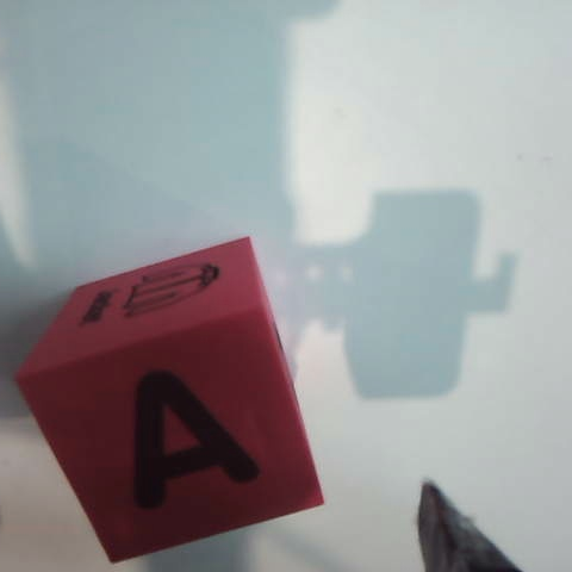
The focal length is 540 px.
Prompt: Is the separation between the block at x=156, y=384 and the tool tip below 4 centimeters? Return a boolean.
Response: True

